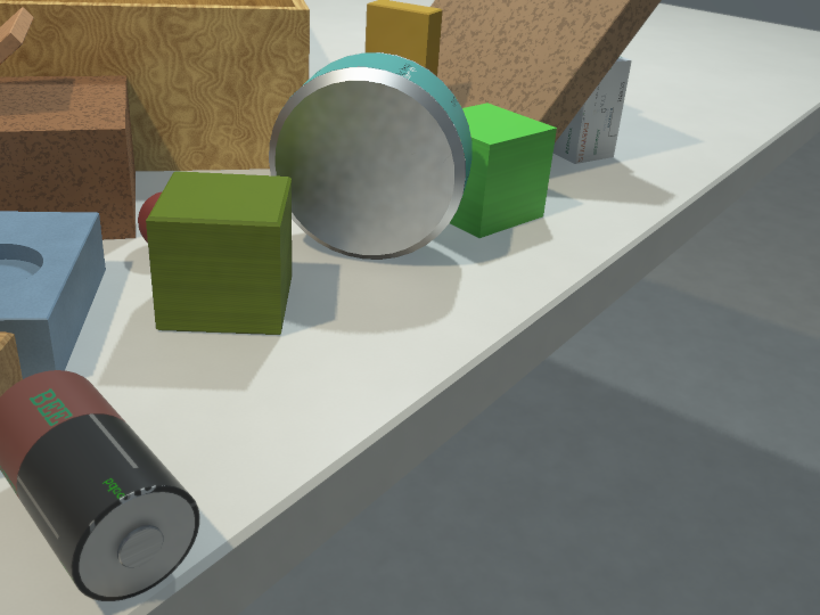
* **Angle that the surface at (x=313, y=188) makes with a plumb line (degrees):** 0
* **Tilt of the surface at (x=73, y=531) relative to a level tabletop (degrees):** 56
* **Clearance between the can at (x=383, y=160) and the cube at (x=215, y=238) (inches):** 0.9
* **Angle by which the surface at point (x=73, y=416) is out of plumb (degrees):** 88
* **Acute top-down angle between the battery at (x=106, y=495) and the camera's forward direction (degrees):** 42
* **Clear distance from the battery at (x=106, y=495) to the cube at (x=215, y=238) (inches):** 2.7
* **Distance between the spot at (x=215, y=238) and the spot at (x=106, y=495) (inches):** 5.0
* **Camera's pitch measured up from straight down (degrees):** 61
